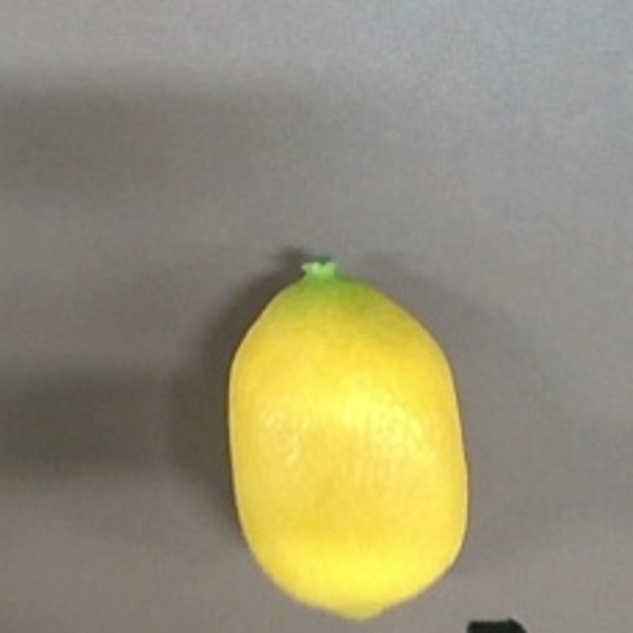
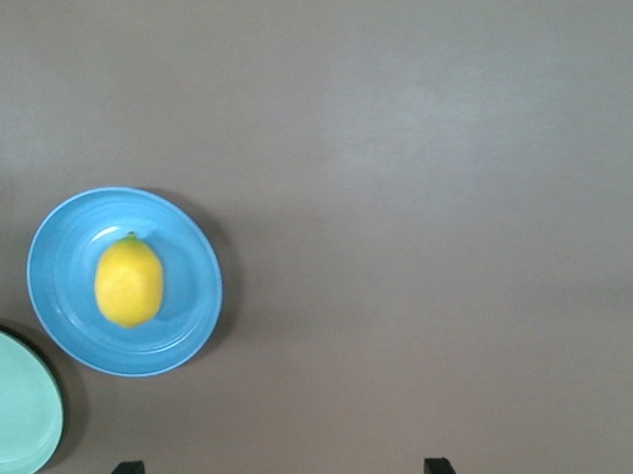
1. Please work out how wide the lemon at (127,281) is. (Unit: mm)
62 millimetres
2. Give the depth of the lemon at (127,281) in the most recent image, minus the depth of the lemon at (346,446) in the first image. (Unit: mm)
194 millimetres
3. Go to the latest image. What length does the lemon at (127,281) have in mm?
91 millimetres
